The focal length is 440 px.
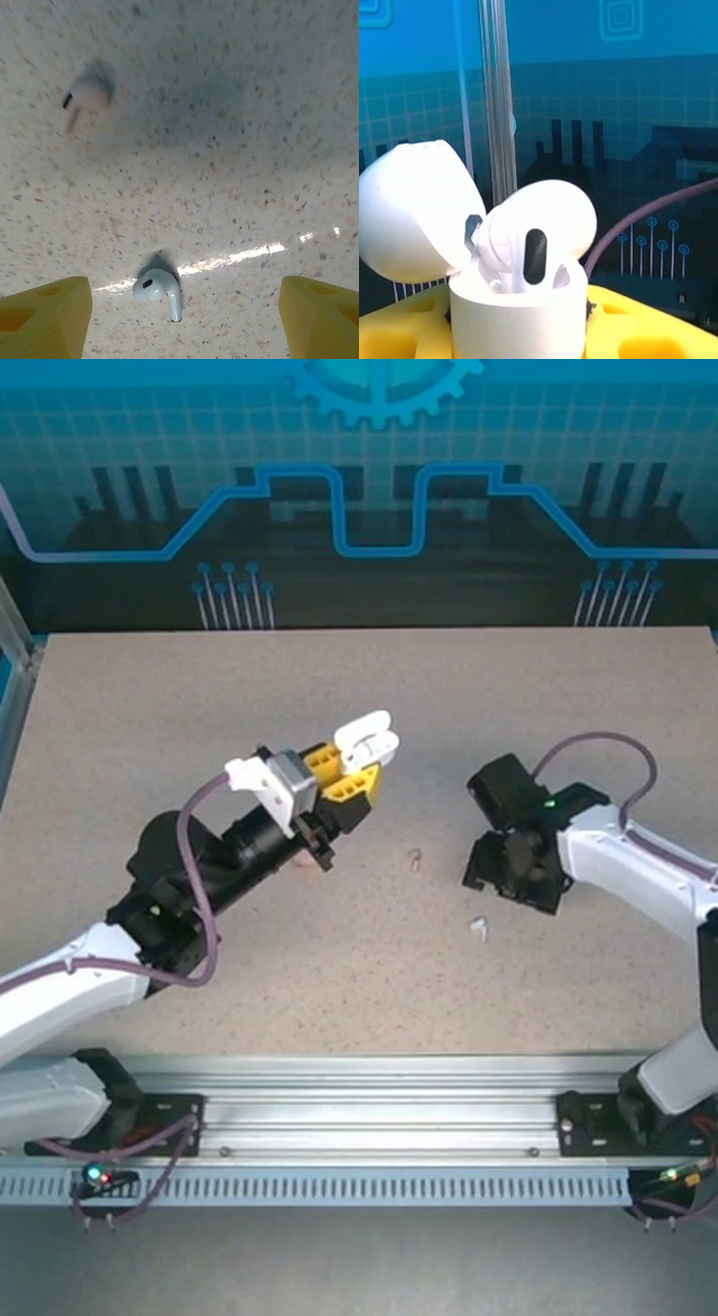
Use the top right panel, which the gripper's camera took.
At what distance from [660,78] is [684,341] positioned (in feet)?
2.206

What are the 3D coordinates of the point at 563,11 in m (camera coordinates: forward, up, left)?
(0.757, 0.296, -0.044)

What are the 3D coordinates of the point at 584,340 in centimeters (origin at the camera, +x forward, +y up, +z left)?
(6.7, -2.4, -0.7)

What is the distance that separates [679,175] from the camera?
0.715 meters

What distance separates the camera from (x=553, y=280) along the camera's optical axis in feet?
0.222

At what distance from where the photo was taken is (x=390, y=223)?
6.4 centimetres

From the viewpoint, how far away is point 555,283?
0.226 feet

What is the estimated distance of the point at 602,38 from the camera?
73.0 cm

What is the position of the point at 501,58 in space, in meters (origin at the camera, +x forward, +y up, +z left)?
(0.835, 0.235, 0.071)

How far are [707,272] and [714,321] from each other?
0.551m

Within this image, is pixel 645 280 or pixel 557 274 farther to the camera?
pixel 645 280

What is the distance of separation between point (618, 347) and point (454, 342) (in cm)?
2.4

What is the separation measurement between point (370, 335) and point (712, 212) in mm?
698

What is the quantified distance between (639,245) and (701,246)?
108 millimetres

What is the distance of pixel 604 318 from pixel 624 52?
0.693 metres

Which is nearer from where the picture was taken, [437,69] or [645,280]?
[645,280]

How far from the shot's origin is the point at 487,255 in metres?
0.070

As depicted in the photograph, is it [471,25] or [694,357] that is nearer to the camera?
[694,357]

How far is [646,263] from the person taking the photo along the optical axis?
791 millimetres

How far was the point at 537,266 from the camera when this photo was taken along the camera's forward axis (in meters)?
0.066

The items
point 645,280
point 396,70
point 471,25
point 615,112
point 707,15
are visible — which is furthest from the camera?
point 471,25

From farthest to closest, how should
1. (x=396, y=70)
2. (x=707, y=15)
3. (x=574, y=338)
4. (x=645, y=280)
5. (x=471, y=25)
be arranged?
(x=471, y=25) > (x=396, y=70) > (x=707, y=15) > (x=645, y=280) > (x=574, y=338)

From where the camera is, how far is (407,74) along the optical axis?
0.706 meters
